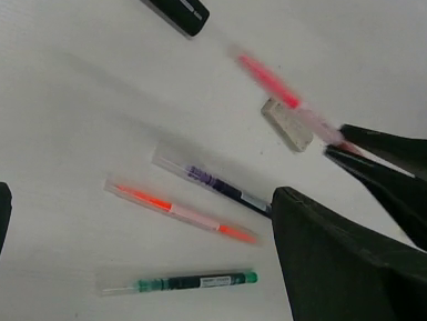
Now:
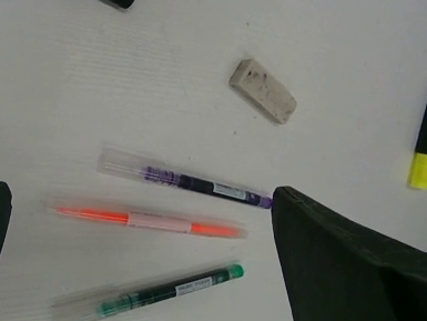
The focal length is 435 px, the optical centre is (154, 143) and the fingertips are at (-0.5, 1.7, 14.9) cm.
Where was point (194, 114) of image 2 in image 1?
[232, 130]
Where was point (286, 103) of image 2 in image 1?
[305, 135]
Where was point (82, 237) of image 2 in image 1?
[132, 217]
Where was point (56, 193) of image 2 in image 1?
[117, 175]
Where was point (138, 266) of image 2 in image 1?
[172, 253]
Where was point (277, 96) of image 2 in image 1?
[299, 127]
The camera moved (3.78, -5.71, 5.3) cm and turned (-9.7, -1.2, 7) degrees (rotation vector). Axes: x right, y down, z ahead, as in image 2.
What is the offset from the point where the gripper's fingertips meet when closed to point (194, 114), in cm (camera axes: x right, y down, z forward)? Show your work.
In image 1: (232, 130)
Lens distortion: small
Corrected for the turn = (232, 130) rotated by (9.7, 1.2, -7) degrees = (236, 45)
Shift in y = 45 − 114 = -69 px
Pixels from centre = 45 − 143 = -98 px
Depth = (focal length × move down − pixels from centre × move ahead) ÷ shift = (435 × (-5.71) − (-98) × 5.3) ÷ (-69) = (-2483.85 − (-519.4)) ÷ (-69) = -1964.45 ÷ (-69) = 28.5 cm
Right of the camera = (x − centre x) × depth ÷ focal length = (194 − 154) × 28.5 ÷ 435 = 2.6 cm
Down from the camera = (y − centre y) × depth ÷ focal length = (114 − 143) × 28.5 ÷ 435 = -1.9 cm
Offset = (right, down, depth) − fingertips = (2.6, -1.9, 28.5) − (-0.5, 1.7, 14.9) = (3.1, -3.6, 13.6) cm
Between the fingers? no
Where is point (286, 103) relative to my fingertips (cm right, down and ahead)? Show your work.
In image 1: (305, 135)
Lens distortion: small
Corrected for the turn = (305, 135) rotated by (9.7, 1.2, -7) degrees = (312, 41)
Shift in y = 41 − 103 = -62 px
Pixels from centre = 41 − 143 = -102 px
Depth = (focal length × move down − pixels from centre × move ahead) ÷ shift = (435 × (-5.71) − (-102) × 5.3) ÷ (-62) = (-2483.85 − (-540.6)) ÷ (-62) = -1943.25 ÷ (-62) = 31.3 cm
Right of the camera = (x − centre x) × depth ÷ focal length = (286 − 154) × 31.3 ÷ 435 = 9.5 cm
Down from the camera = (y − centre y) × depth ÷ focal length = (103 − 143) × 31.3 ÷ 435 = -2.9 cm
Offset = (right, down, depth) − fingertips = (9.5, -2.9, 31.3) − (-0.5, 1.7, 14.9) = (10.0, -4.6, 16.4) cm
Between the fingers? no
